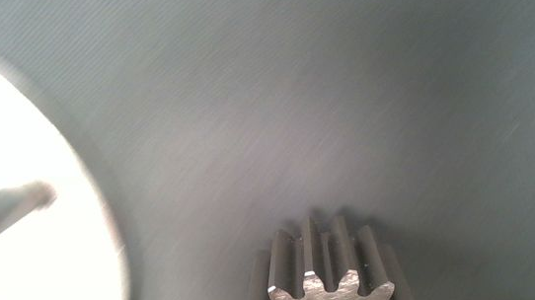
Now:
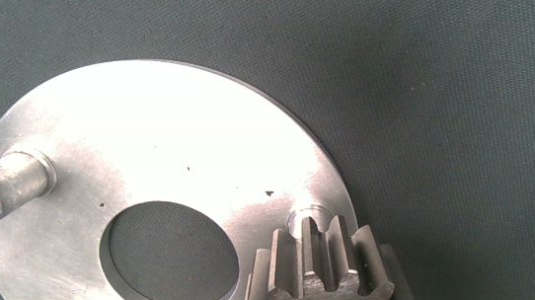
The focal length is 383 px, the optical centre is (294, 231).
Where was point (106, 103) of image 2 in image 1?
out of view
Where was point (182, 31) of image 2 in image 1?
out of view
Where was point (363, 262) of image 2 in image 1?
on the gripper
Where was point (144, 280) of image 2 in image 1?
out of view
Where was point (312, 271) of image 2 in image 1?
moved
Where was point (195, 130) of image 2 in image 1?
out of view
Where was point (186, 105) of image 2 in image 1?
out of view
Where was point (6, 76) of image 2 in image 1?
out of view
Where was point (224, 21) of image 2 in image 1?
out of view
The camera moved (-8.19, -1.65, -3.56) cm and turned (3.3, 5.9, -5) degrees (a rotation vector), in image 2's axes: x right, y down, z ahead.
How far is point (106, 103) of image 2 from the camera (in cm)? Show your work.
Same point in image 1: out of view, so can't triangulate
Depth ≈ 11.0 cm
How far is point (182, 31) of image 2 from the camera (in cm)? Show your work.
Same point in image 1: out of view, so can't triangulate
Depth ≈ 10.7 cm
